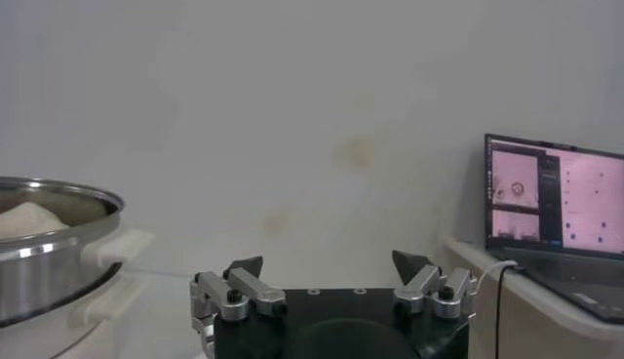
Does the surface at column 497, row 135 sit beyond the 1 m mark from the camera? no
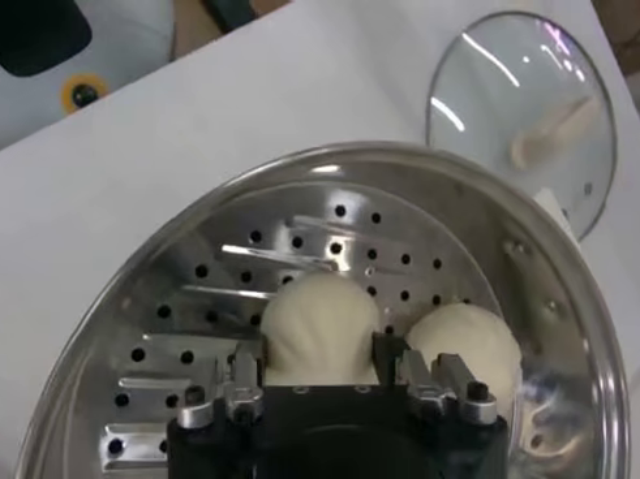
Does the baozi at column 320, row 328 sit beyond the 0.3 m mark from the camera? no
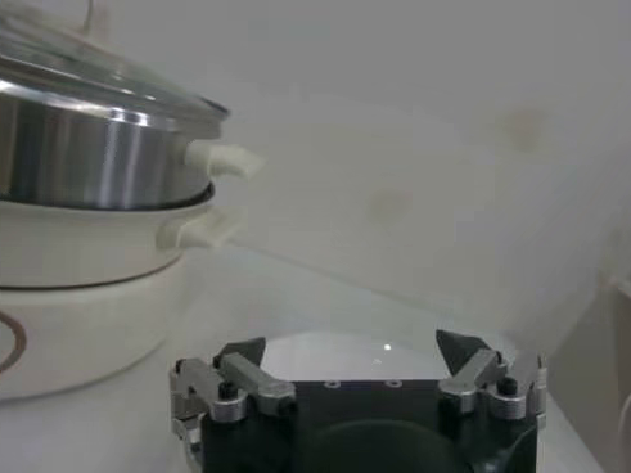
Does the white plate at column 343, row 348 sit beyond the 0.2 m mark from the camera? yes
